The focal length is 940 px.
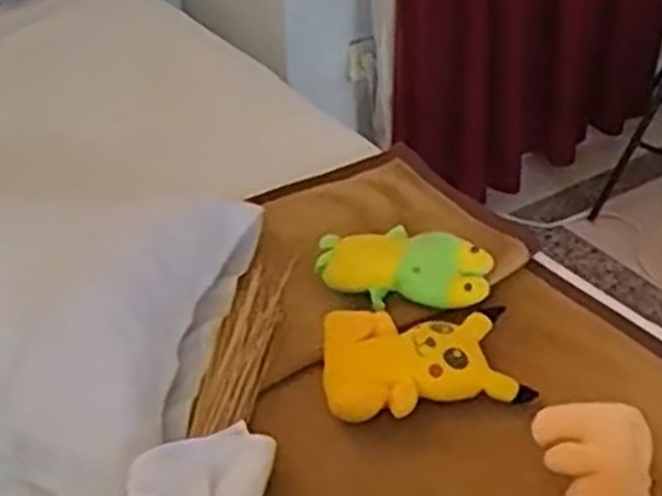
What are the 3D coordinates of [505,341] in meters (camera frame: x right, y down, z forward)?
(0.182, 0.097, 0.976)

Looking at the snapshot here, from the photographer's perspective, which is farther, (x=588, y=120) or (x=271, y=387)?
(x=588, y=120)

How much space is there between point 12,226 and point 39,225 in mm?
35

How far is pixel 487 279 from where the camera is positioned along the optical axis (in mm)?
1031

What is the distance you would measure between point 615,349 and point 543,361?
0.281ft

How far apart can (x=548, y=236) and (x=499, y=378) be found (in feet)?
4.120

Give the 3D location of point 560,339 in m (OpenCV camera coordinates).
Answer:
(0.240, 0.096, 0.980)

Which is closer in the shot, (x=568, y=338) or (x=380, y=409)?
(x=380, y=409)

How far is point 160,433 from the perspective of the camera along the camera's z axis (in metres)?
0.892

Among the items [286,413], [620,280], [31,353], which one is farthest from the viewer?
[620,280]

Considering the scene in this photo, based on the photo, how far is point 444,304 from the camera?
999 mm

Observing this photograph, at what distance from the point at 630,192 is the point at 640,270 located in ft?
0.961

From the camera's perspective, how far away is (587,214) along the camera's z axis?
2.171 metres

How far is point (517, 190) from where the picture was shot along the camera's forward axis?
7.620 feet

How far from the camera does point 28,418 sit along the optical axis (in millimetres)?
830

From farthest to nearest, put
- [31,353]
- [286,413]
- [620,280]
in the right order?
1. [620,280]
2. [286,413]
3. [31,353]

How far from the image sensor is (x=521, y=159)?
2.263 m

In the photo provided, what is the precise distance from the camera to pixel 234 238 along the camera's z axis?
1131 mm

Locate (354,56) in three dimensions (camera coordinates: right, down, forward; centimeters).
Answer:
(5.1, -41.4, 202.5)

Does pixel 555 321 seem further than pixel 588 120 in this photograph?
No

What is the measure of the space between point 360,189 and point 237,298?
29.4cm

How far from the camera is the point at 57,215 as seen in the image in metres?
1.088

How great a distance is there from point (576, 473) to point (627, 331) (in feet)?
1.030
